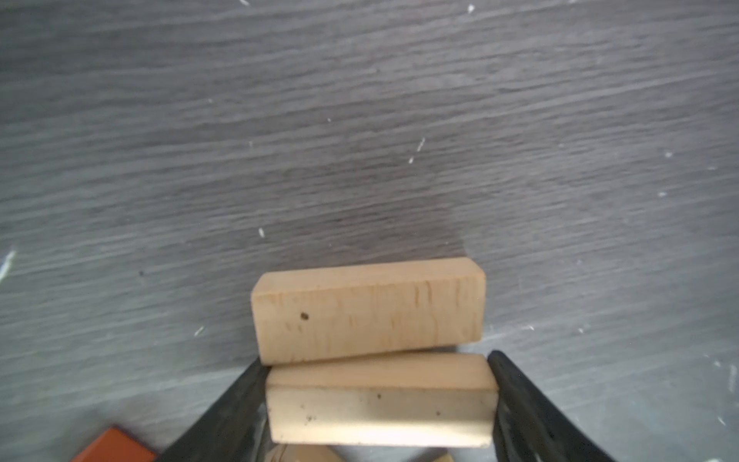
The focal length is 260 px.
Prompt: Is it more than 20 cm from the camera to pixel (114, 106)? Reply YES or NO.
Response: NO

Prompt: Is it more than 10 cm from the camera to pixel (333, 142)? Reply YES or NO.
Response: NO

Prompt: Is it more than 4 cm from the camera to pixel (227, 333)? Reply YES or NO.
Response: YES

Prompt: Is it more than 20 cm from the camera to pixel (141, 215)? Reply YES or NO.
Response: NO

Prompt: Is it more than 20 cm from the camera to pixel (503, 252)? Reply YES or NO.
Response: NO

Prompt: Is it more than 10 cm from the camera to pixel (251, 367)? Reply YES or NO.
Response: NO

